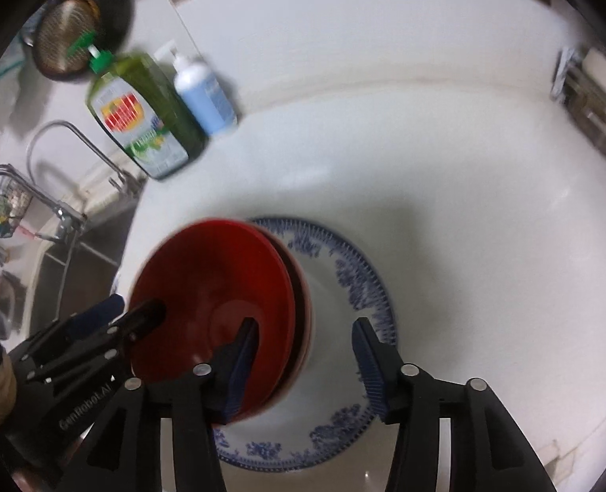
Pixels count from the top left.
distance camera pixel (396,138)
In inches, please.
10.0 inches or so.

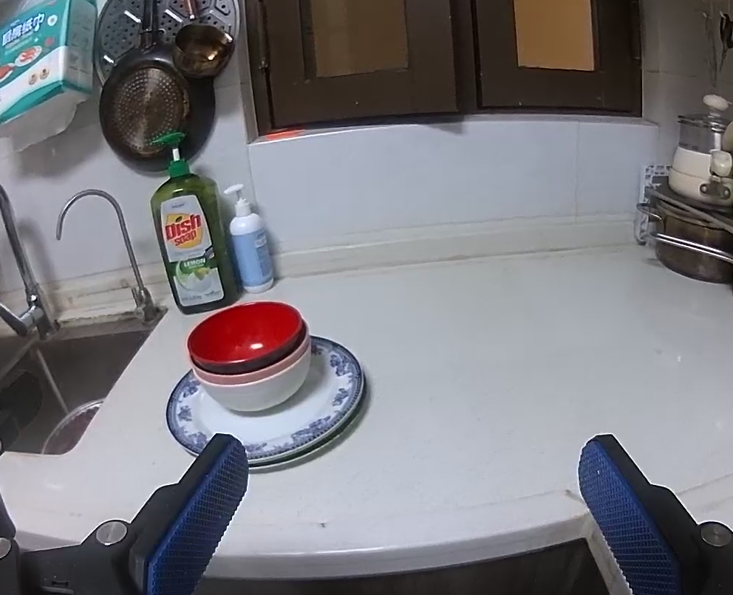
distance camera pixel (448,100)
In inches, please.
26.1 inches or so.

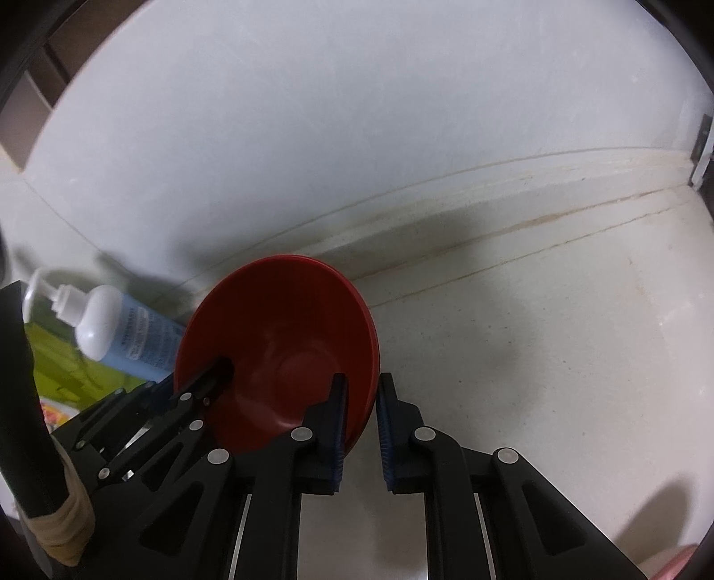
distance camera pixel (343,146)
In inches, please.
5.4 inches or so.

